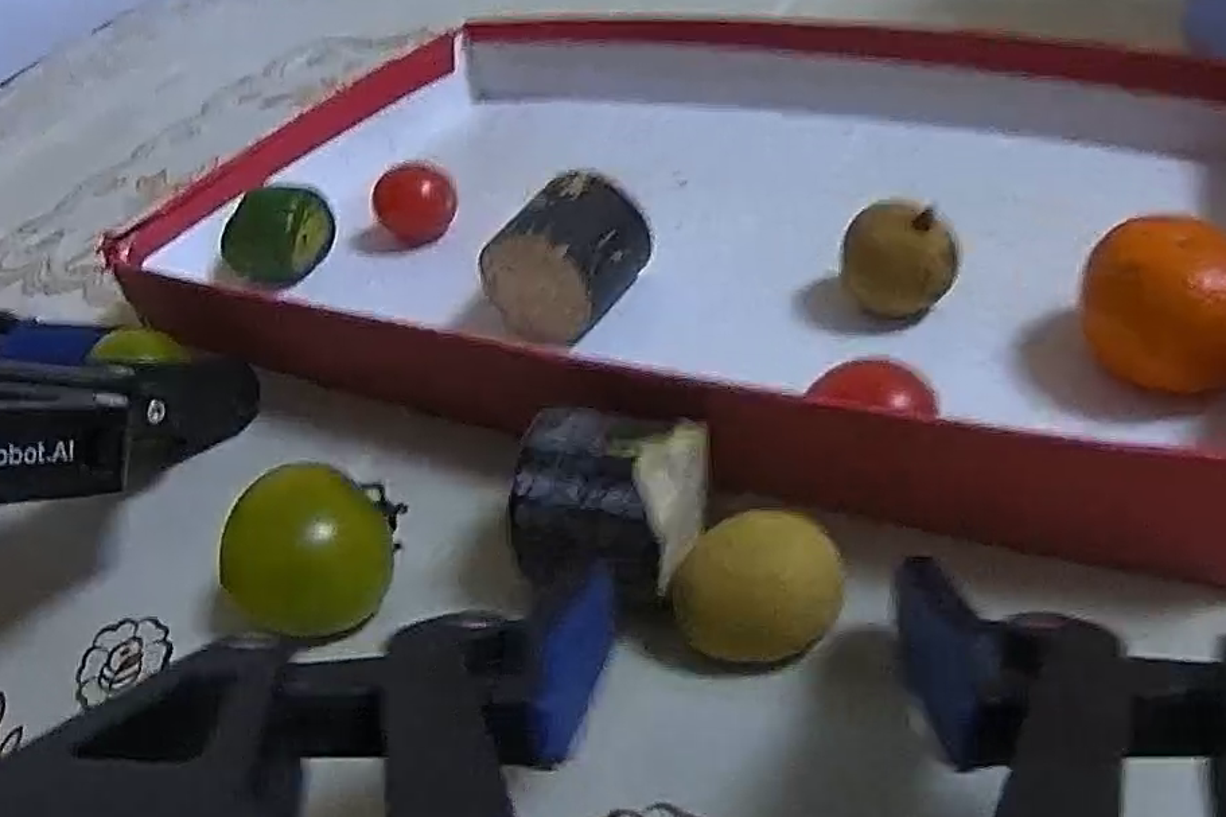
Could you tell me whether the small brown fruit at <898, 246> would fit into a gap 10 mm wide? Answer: No.
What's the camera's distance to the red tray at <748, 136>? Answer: 348 mm.
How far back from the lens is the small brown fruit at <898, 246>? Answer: 237 mm.
